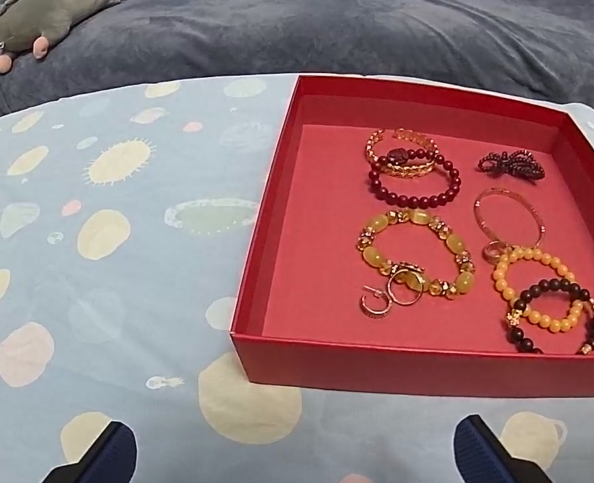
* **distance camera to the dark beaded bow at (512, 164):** 29.6 centimetres.
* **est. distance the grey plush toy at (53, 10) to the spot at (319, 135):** 94.5 centimetres.
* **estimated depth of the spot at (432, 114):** 32.3 centimetres.
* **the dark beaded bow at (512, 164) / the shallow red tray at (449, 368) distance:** 21.4 centimetres.
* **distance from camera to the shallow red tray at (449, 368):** 15.7 centimetres.
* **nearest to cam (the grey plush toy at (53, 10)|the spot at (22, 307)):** The spot at (22, 307).
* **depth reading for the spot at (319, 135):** 33.6 centimetres.
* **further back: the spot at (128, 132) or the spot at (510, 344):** The spot at (128, 132).
